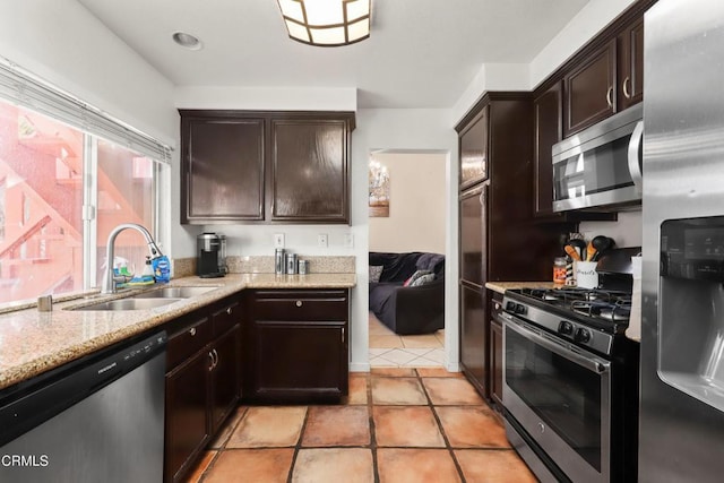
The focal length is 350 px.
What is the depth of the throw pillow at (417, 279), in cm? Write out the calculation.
Opposite edges: (405, 281), (434, 278)
Real size ~ 36.6 cm
Apparent size = sqrt((434 - 405)**2 + (281 - 278)**2) = 29 px
Distance from the camera = focal length * real size / apparent size = 350 * 36.6 / 29 = 441.7 cm
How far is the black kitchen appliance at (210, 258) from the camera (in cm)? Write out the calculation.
Opposite edges: (211, 232), (211, 277)
Real size ~ 36.6 cm
Apparent size = 277 - 232 = 45 px
Distance from the camera = focal length * real size / apparent size = 350 * 36.6 / 45 = 284.7 cm
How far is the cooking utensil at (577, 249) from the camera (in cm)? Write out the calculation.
Opposite edges: (569, 239), (585, 259)
Real size ~ 16.0 cm
Apparent size = sqrt((585 - 569)**2 + (259 - 239)**2) = 26 px
Distance from the camera = focal length * real size / apparent size = 350 * 16.0 / 26 = 215.4 cm
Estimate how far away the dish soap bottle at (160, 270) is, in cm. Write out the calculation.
Opposite edges: (160, 254), (160, 283)
Real size ~ 18.0 cm
Apparent size = 283 - 254 = 29 px
Distance from the camera = focal length * real size / apparent size = 350 * 18.0 / 29 = 217.2 cm
